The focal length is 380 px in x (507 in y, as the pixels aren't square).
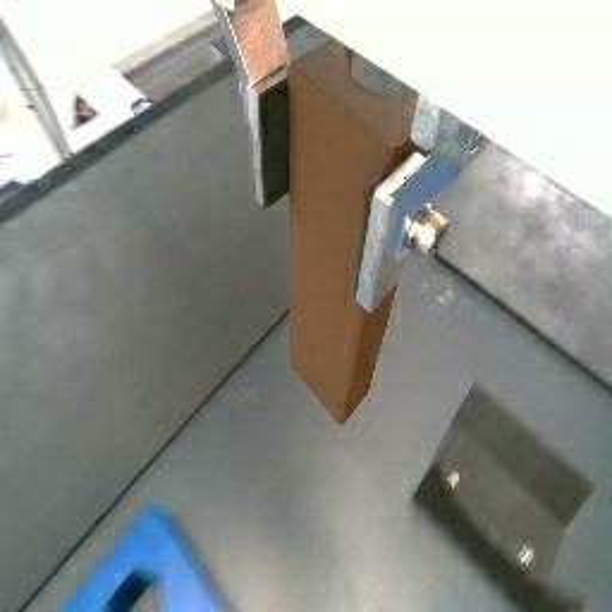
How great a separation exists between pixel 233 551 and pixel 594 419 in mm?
398

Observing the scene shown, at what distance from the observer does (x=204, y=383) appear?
406 mm

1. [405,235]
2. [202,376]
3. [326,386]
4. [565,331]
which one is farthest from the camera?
[565,331]

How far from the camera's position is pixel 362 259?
133 millimetres

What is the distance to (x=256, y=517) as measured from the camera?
36.1 centimetres

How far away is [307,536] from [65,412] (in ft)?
0.780

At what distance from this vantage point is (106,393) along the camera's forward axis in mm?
354

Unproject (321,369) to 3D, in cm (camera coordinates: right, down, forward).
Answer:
(1.3, 2.7, 21.9)

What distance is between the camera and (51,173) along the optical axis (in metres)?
0.331

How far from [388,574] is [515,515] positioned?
0.131 m

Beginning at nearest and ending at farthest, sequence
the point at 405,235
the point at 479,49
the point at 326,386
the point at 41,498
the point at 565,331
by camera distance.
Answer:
the point at 479,49, the point at 405,235, the point at 326,386, the point at 41,498, the point at 565,331

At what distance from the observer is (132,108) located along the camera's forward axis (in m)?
0.572

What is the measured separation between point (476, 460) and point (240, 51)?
37.3 cm

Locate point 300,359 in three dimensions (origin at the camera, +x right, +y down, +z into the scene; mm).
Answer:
(1, 24, 235)

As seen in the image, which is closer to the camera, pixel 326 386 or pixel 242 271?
pixel 326 386

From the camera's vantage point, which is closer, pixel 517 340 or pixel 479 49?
pixel 479 49

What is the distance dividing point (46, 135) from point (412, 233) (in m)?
0.504

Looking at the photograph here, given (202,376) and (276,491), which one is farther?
(202,376)

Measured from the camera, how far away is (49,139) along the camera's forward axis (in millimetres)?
459

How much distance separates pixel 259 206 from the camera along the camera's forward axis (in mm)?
437

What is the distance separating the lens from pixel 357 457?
0.388 m

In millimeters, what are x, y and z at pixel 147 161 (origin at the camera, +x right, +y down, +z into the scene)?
(-151, -110, 370)

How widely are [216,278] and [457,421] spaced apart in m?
0.284
